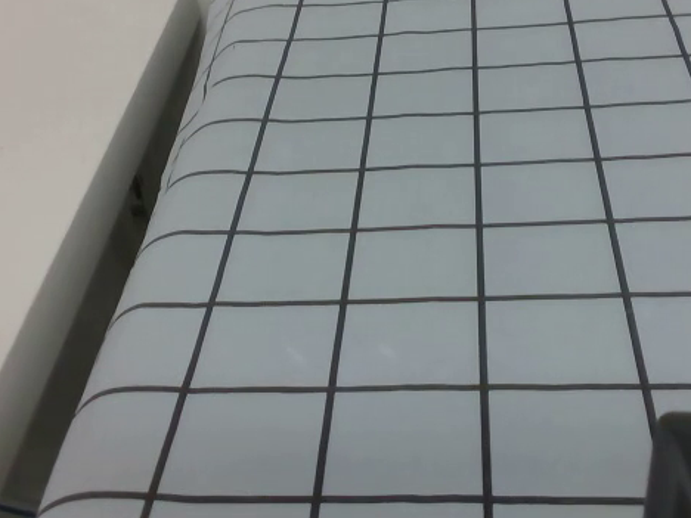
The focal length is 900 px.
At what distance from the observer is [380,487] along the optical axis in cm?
25.6

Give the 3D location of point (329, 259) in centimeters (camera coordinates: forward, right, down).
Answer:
(33.7, -0.6, 0.0)

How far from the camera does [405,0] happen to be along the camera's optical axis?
1.647 feet

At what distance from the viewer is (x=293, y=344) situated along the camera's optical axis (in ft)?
0.998

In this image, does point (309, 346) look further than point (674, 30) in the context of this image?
No

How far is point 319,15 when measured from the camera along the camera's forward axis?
49.9cm

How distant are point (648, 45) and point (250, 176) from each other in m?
0.204

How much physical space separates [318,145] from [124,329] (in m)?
0.127

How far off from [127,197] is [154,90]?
80mm

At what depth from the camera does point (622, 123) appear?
0.381 metres

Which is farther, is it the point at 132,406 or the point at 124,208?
the point at 124,208

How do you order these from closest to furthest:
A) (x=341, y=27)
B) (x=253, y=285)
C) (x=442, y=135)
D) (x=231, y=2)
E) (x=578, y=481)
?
1. (x=578, y=481)
2. (x=253, y=285)
3. (x=442, y=135)
4. (x=341, y=27)
5. (x=231, y=2)

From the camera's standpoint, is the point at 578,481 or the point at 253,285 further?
the point at 253,285

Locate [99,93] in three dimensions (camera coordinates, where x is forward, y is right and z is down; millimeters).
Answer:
(515, -139, -94)

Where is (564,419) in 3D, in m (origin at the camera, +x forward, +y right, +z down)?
(0.265, 0.065, 0.048)

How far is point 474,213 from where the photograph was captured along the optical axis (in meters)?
0.347

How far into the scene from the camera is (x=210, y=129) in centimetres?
42.0

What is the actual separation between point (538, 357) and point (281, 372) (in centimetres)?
8.3

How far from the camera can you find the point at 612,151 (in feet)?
1.205

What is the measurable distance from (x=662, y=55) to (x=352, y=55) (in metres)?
0.152

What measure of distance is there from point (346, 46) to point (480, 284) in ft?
0.655

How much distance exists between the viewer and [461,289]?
12.38 inches

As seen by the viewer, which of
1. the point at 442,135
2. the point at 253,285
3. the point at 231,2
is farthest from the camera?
the point at 231,2
